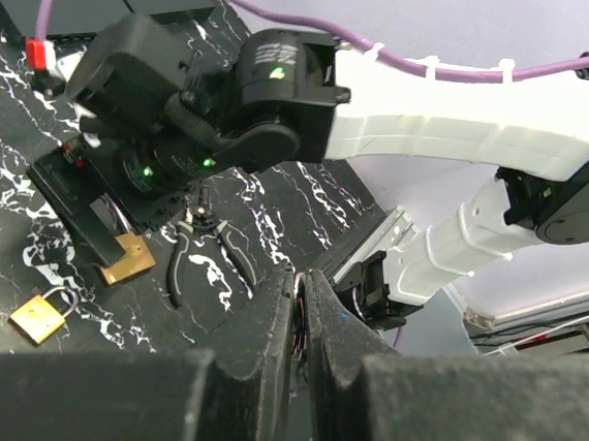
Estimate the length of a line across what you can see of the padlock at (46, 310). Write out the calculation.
Physical size: about 3.7 cm
Edges: (34, 297), (60, 326)
Size in the image = sqrt((60 - 34)^2 + (326 - 297)^2) = 39 px
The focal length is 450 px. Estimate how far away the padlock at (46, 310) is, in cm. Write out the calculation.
Distance from the camera = focal length * physical size / size in the image = 450 * 3.7 / 39 = 42.7 cm
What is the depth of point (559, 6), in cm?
57.6
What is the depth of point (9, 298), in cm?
41.3
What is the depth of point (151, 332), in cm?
48.1
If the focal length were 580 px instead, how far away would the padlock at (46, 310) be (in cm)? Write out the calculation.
Distance from the camera = focal length * physical size / size in the image = 580 * 3.7 / 39 = 55.0 cm
